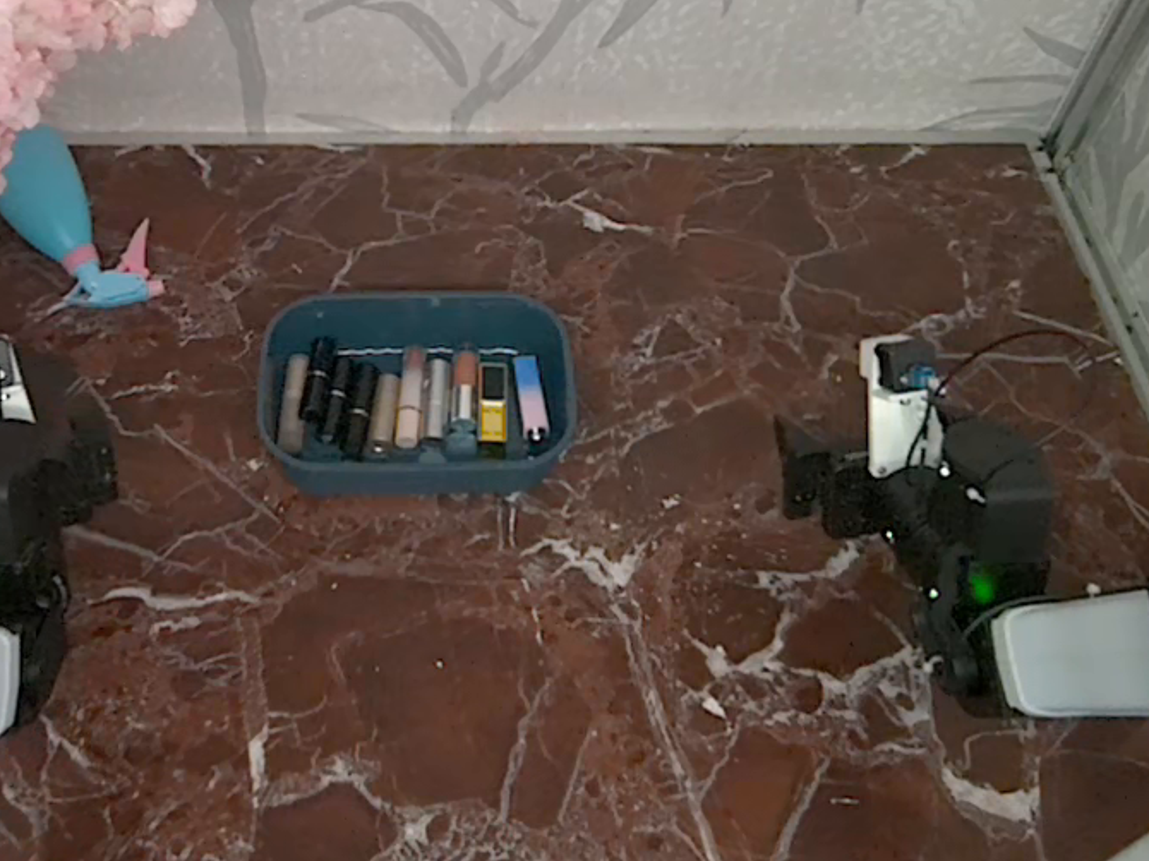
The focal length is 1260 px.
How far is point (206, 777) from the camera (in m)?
0.853
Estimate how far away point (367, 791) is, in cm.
84.9
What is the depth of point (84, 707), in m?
0.887
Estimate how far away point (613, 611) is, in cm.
93.0
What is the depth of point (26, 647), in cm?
67.2
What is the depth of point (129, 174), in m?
1.215
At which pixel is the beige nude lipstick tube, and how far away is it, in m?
(290, 434), 1.006 m
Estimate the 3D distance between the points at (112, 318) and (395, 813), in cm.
47.9
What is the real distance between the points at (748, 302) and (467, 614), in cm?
38.8
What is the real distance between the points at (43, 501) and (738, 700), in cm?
50.0
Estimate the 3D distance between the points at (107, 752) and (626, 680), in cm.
36.5
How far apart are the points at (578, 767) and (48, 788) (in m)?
0.358
